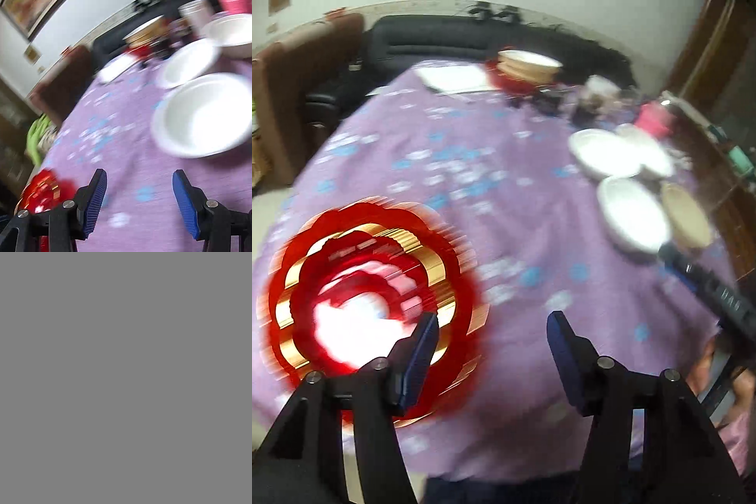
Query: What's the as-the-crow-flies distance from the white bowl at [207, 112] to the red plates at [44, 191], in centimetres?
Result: About 32.8 cm.
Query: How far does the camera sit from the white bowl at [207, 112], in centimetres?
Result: About 20.8 cm.
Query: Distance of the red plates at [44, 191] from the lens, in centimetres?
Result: About 28.0 cm.
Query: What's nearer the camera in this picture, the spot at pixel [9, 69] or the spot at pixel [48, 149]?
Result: The spot at pixel [48, 149].
